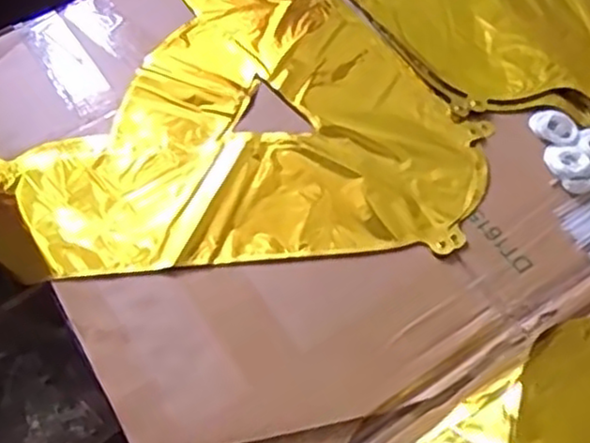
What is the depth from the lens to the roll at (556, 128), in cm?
54.2
